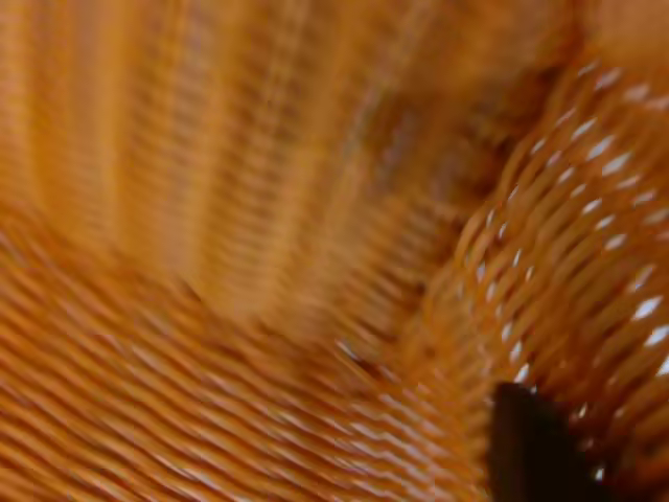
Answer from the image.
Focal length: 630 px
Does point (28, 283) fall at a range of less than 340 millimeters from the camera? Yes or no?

Yes.

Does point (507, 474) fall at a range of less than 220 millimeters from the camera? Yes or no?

Yes.

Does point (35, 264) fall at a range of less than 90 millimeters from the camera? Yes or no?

No.

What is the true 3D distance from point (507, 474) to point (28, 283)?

Roughly 5.4 inches in a straight line.

